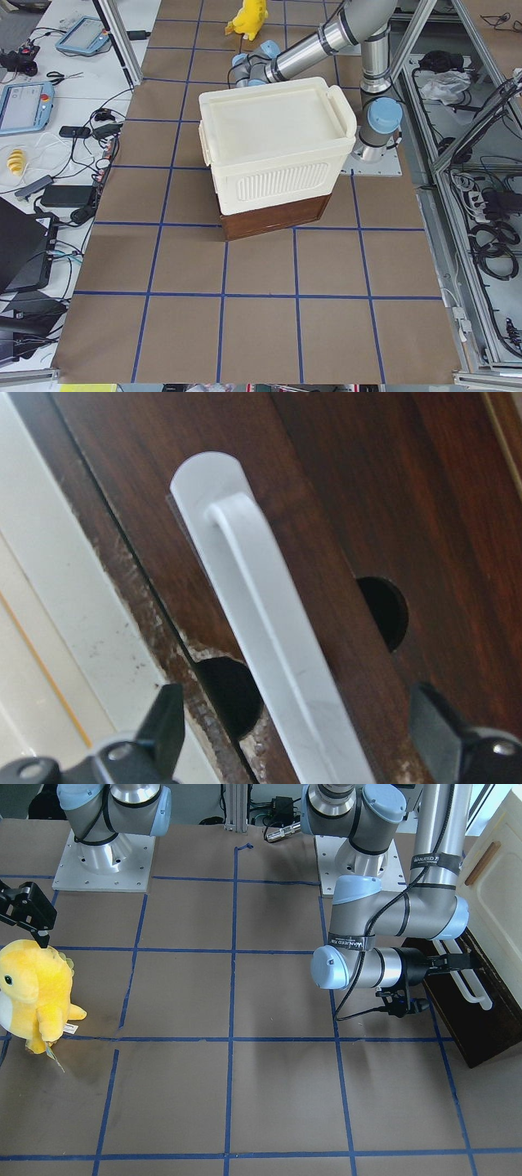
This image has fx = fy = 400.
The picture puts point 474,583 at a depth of 7.7 inches.
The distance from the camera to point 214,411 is 6.5 inches.
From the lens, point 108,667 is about 6.6 inches away.
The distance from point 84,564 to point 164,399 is 2.9 inches.
